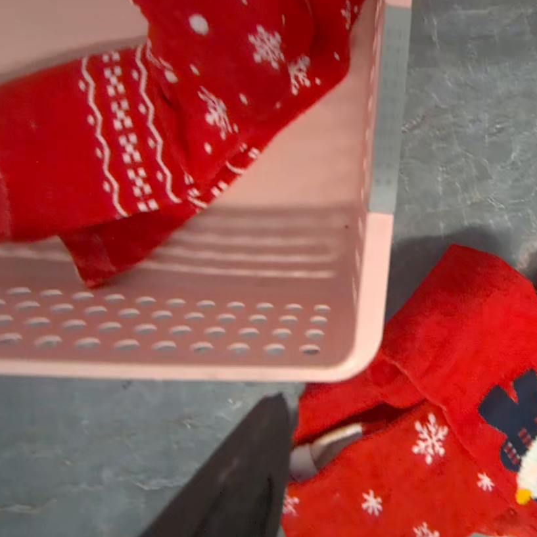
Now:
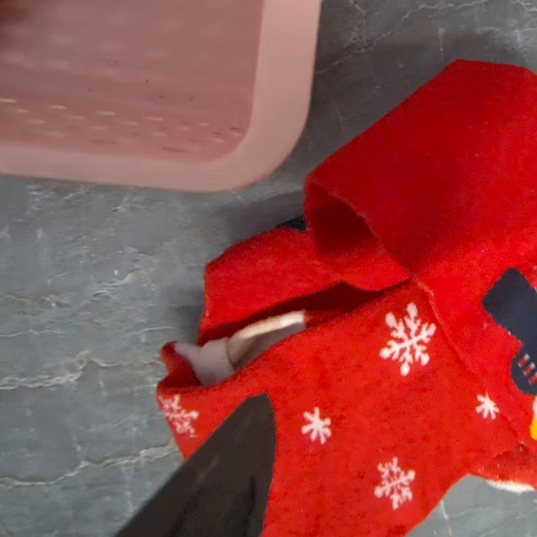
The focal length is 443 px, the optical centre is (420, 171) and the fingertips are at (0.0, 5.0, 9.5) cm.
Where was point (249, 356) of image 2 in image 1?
[326, 456]
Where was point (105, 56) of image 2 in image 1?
[235, 262]
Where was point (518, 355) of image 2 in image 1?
[504, 444]
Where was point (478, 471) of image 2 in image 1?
[482, 530]
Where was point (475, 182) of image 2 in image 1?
[468, 332]
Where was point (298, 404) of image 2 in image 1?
[359, 488]
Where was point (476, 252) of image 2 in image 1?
[471, 376]
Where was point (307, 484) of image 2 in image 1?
out of view
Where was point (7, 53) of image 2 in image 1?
[171, 264]
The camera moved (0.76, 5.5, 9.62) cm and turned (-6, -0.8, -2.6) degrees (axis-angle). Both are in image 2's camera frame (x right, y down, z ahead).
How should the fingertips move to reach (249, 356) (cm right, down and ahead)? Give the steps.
In image 1: (326, 456)
Lens distortion: small
With the camera's turn undone = (326, 456) rotated by (6, 0.8, 2.6) degrees = (327, 390)
Shift in x = 327 - 249 = 78 px
Pixels from centre = 327 - 420 = -93 px
Depth = (focal length * move right - pixels from centre * move ahead) / shift = (443 * 0.76 - (-93) * 9.62) / 78 = (336.68 - (-894.66)) / 78 = 1231.34 / 78 = 15.8 cm
Right of the camera ≈ -6.1 cm
Down from the camera ≈ 6.2 cm
Offset = (right, down, depth) - fingertips = (-6.1, 6.2, 15.8) - (0.0, 5.0, 9.5) = (-6.1, 1.2, 6.3) cm
Between the fingers? no
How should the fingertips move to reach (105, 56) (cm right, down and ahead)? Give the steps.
In image 1: (235, 262)
Lens distortion: small, but non-square pixels can throw off triangulation
Depth ≈ 15.8 cm
Right of the camera ≈ -11.3 cm
Down from the camera ≈ -3.8 cm
Offset = (right, down, depth) - fingertips = (-11.3, -3.8, 15.8) - (0.0, 5.0, 9.5) = (-11.3, -8.8, 6.3) cm
Between the fingers? no
